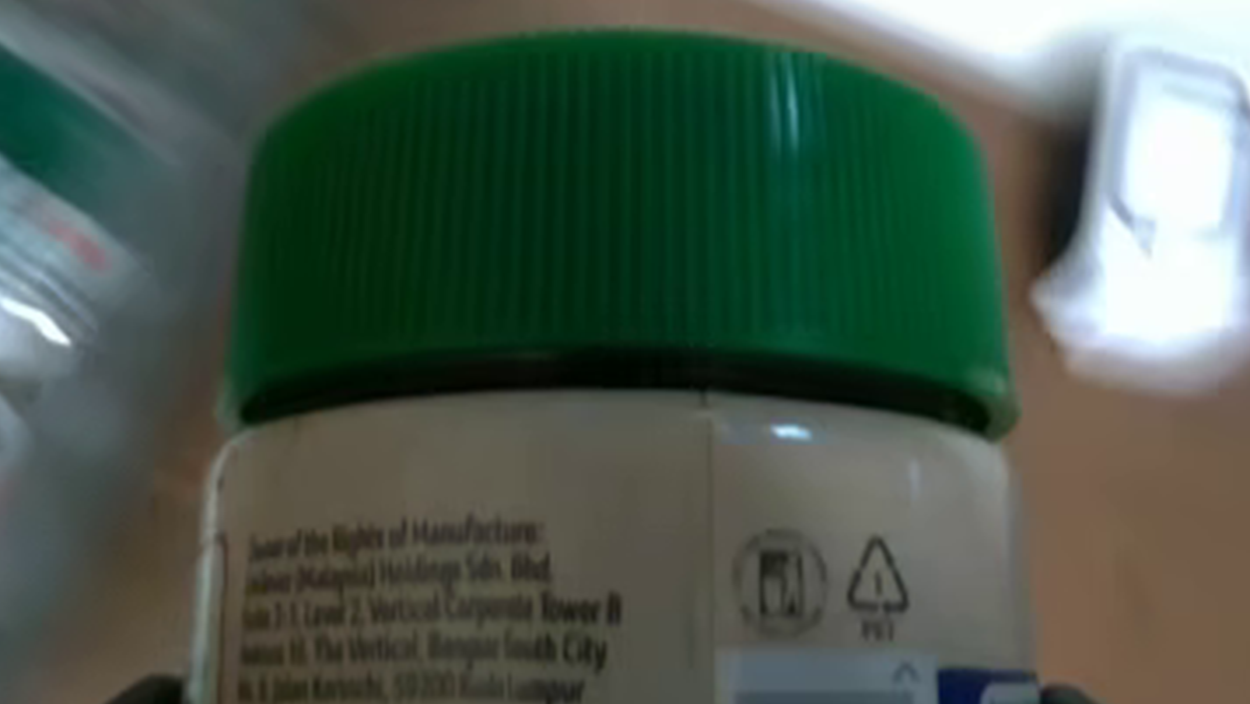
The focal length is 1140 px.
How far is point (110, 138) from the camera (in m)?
0.443
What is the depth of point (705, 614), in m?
0.069
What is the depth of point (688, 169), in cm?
7.7
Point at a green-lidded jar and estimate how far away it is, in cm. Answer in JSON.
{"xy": [614, 674], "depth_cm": 6.8}
